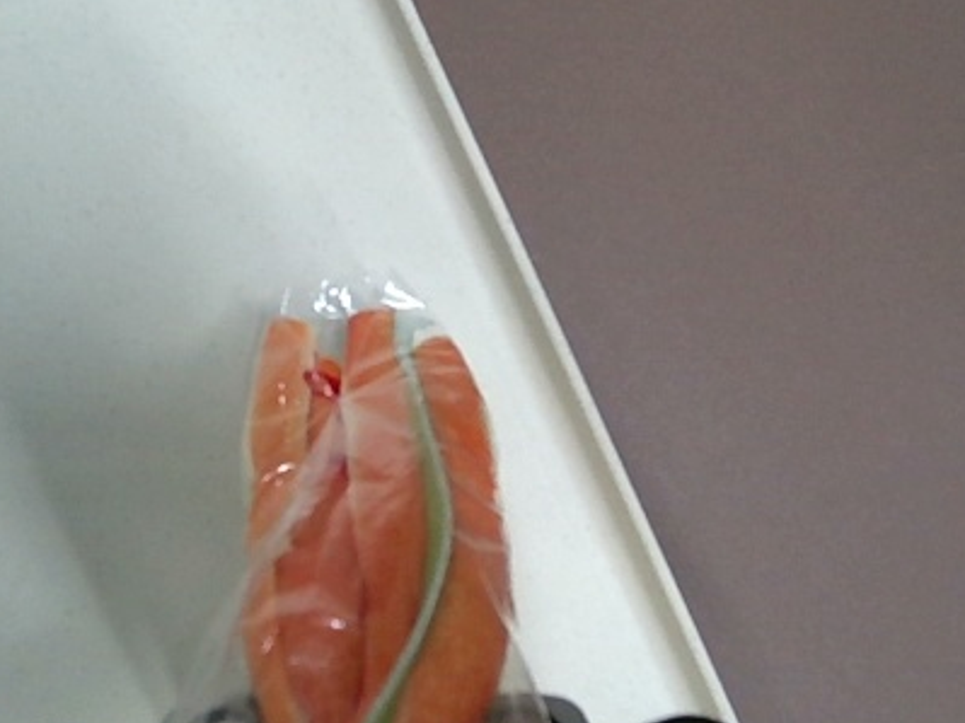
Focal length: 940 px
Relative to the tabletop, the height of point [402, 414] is 2.5 inches.
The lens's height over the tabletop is 8.7 inches.
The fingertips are 2.5 inches off the tabletop.
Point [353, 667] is 3.8 inches above the tabletop.
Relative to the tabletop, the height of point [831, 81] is 0.0 inches.
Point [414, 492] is 3.1 inches above the tabletop.
